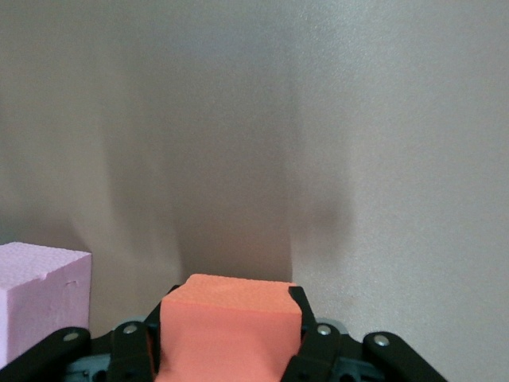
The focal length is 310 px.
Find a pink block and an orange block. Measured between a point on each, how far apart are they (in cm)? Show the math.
Pink block: pixel (44, 282), depth ≈ 16.6 cm
Orange block: pixel (231, 329), depth ≈ 11.7 cm
Offset in the image plane ≈ 10.6 cm
Depth offset = 16.6 - 11.7 = 4.9 cm
Distance = √(offset in the image plane² + depth offset²) = √(10.6² + 4.9²) = 11.7 cm
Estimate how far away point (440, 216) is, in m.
0.167
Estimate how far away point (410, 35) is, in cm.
16.1
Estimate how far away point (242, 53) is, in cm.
17.5
